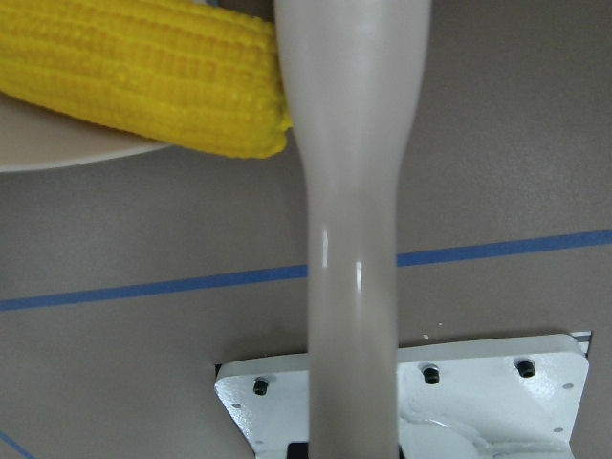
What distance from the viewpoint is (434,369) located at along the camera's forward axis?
0.289m

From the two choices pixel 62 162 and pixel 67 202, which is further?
pixel 67 202

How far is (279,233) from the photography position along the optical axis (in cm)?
24.8

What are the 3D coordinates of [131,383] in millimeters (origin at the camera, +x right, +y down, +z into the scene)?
(-141, 125, 354)

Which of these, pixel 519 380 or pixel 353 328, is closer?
pixel 353 328

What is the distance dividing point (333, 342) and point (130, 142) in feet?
0.375

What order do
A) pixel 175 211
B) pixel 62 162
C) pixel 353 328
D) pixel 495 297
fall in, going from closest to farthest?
pixel 353 328 < pixel 62 162 < pixel 175 211 < pixel 495 297

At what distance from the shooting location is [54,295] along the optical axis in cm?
29.5

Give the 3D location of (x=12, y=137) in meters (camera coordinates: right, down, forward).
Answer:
(-0.119, -0.037, 0.179)

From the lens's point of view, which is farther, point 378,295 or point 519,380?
point 519,380

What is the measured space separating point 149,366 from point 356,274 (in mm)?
268

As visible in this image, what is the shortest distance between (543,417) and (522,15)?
0.903ft

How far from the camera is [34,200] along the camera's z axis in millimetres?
246

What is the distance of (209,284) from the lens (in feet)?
0.908

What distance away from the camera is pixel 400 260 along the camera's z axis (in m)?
0.253

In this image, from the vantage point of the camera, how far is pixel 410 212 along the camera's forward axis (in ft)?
0.762

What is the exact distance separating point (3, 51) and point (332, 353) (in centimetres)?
14.6

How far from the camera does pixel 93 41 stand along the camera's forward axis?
0.142 m

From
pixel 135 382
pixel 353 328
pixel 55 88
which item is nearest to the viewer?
pixel 353 328

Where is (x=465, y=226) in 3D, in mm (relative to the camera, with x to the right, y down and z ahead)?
(84, -1, 235)

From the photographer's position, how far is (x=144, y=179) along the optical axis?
232 mm

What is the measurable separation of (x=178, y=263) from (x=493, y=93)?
0.194 meters

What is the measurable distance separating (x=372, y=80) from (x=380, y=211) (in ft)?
0.123
